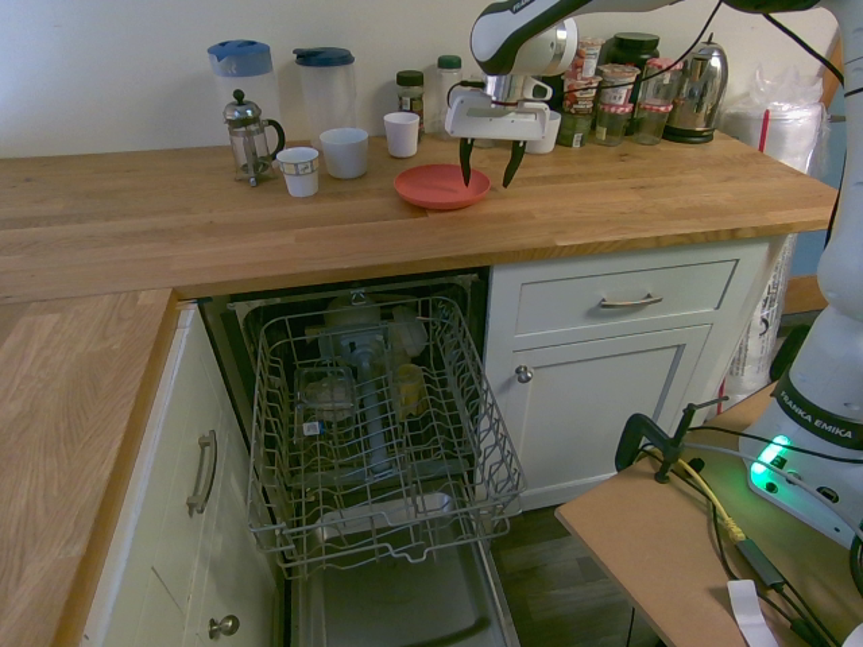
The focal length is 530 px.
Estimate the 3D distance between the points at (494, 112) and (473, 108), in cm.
4.1
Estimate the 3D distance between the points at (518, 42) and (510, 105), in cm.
20.2
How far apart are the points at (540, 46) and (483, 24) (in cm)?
9.3
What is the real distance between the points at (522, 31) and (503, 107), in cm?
21.7
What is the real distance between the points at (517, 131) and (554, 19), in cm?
30.1
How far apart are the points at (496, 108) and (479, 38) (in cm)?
18.6
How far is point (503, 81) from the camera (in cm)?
92.7
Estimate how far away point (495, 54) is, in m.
0.792
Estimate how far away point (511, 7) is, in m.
0.750
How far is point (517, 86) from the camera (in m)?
0.935
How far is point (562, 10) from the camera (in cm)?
69.3
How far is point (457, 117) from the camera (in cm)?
96.7
